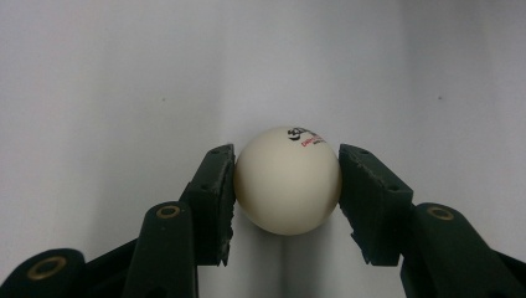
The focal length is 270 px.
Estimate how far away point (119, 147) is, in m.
0.130
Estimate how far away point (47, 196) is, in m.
0.125
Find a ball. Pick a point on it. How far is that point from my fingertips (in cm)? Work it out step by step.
Where the fingertips would meet: at (287, 164), depth ≈ 11.2 cm
Ball: at (287, 180), depth ≈ 7.2 cm
Forward = object depth - fingertip depth = 7.2 - 11.2 = -4.0 cm
Right of the fingertips ≈ -0.4 cm
Down from the fingertips ≈ 0.2 cm
Straight-line distance = √(forward² + right² + down²) = √((-4.0)² + (-0.4)² + 0.2²) = 4.0 cm
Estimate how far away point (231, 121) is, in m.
0.132
